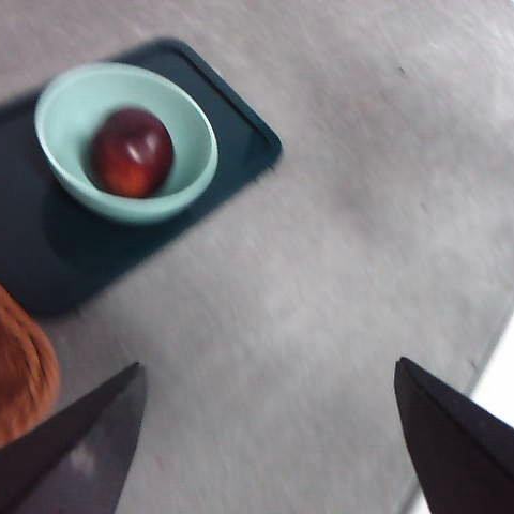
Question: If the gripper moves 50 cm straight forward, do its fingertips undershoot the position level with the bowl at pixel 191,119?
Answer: Nope.

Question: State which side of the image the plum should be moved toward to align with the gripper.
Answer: Right.

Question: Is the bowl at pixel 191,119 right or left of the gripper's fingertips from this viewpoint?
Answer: Left.

